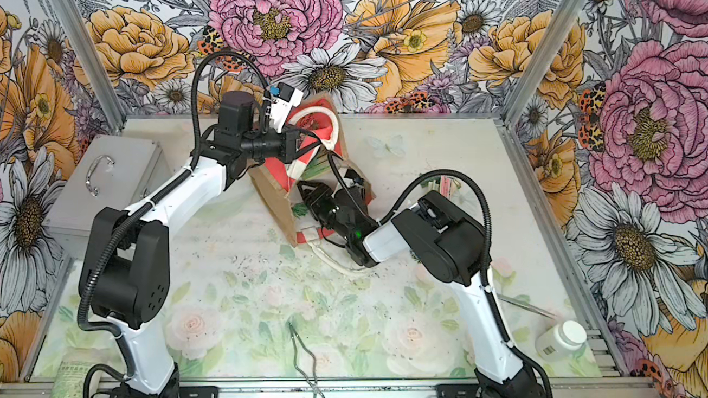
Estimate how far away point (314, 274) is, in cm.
92.4
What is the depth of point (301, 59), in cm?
111.7
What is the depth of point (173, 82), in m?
1.178
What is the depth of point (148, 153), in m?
0.946
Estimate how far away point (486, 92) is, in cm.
121.8
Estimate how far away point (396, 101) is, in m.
1.242
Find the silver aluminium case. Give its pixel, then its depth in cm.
(133, 168), 91.4 cm
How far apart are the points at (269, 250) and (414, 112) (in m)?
0.642
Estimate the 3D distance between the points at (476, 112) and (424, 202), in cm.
72.1
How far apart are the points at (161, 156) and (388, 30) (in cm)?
65.0
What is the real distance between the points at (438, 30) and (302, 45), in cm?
35.1
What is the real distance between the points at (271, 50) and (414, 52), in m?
0.383
